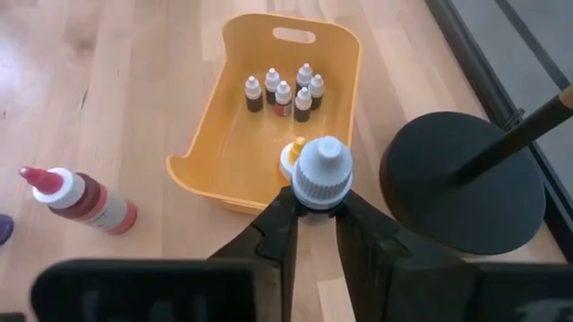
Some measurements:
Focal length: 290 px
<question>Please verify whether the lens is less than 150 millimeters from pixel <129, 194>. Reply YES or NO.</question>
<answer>NO.</answer>
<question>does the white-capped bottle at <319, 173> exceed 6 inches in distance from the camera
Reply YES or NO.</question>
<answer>NO.</answer>
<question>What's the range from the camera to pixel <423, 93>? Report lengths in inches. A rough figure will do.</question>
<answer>Around 14 inches.</answer>
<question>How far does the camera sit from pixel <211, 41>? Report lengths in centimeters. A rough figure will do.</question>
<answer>Around 40 centimeters.</answer>
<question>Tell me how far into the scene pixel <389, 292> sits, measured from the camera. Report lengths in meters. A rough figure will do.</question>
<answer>Around 0.06 meters.</answer>
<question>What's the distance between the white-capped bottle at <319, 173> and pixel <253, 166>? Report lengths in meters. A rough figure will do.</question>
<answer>Around 0.23 meters.</answer>
